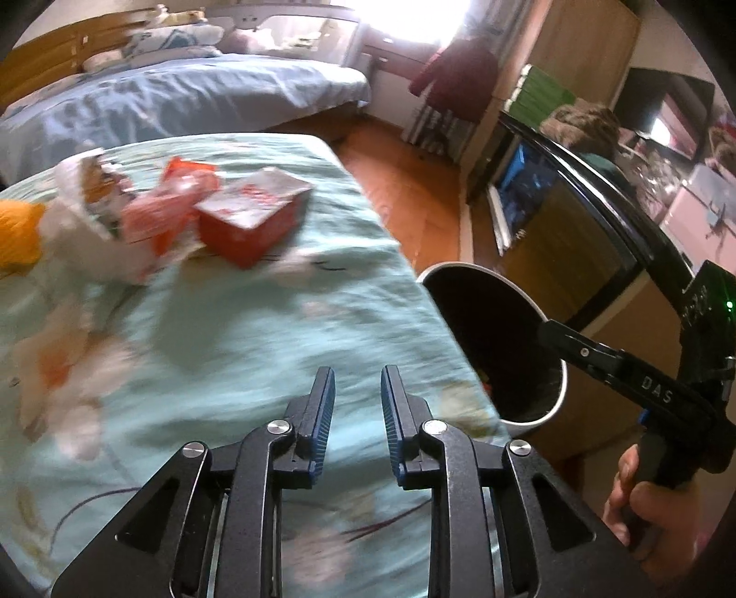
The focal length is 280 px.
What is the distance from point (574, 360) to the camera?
0.133m

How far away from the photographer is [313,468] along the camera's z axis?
0.216 feet

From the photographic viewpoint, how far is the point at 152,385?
0.362 feet

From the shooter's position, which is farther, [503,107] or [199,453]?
[503,107]

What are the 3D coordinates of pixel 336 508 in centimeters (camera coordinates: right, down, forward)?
(-0.8, 9.1, 10.1)

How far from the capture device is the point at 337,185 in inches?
10.51

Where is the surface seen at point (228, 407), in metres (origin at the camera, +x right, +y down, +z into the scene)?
(-0.059, 0.049, 0.117)

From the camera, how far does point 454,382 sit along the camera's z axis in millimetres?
163

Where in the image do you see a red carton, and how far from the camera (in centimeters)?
[250, 226], 15.4 centimeters

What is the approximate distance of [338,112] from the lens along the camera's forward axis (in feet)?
4.143

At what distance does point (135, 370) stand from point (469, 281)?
13.26 inches

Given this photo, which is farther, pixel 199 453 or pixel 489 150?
pixel 489 150

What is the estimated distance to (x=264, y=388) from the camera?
130mm

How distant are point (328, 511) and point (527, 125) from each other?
1123 millimetres

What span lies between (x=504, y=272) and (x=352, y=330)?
1.948ft

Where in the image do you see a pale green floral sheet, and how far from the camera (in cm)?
(258, 331), 14.9 cm

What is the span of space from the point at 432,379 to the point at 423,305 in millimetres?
57

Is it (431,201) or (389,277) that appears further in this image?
(431,201)

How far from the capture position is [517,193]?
31.00 inches
